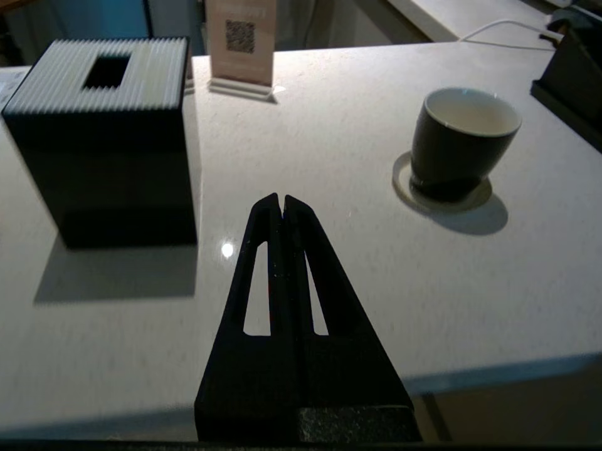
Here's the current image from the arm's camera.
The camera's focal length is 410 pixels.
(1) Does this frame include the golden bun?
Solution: no
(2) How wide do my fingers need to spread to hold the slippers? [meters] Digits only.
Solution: slippers not visible
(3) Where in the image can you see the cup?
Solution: <462, 150>
